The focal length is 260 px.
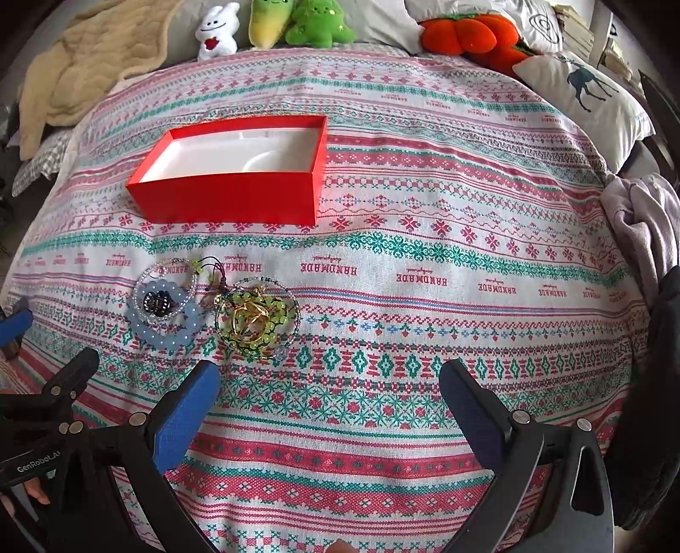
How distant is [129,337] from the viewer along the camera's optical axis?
0.169 m

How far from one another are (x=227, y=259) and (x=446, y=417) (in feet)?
0.652

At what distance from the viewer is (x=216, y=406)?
0.145 meters

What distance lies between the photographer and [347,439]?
0.135 m

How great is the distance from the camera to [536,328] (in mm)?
173

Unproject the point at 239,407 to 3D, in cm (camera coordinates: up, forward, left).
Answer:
(-7.2, 13.8, 5.5)

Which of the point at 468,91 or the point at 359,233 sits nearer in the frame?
the point at 359,233

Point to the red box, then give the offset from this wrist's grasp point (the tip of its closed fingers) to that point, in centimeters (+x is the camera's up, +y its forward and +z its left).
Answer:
(229, 200), offset (10.8, 6.5, 8.5)

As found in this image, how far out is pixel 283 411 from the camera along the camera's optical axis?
13.9cm

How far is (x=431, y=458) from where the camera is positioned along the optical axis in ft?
0.429

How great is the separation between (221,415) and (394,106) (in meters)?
0.421

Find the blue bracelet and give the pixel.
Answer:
[170,331]

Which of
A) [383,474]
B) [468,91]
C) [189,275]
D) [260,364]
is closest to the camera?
[383,474]

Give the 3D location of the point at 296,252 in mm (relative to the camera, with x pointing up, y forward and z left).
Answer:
(26, 193, 27)

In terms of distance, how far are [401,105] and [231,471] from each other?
0.458m

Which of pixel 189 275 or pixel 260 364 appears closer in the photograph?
pixel 260 364

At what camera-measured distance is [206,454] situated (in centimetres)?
12.3

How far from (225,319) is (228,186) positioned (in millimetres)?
101

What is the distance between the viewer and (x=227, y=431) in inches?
5.08

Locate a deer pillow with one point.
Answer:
(586, 98)
